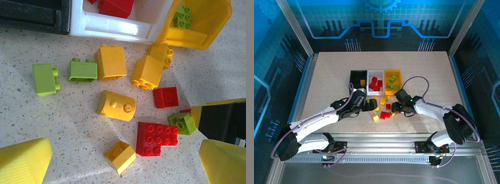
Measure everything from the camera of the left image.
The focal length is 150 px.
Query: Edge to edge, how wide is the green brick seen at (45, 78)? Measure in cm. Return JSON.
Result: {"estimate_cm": 2.3}
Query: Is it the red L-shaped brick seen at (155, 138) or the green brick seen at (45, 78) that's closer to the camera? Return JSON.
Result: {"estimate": "green brick"}
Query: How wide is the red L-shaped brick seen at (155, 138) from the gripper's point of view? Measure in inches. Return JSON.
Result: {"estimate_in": 1.8}
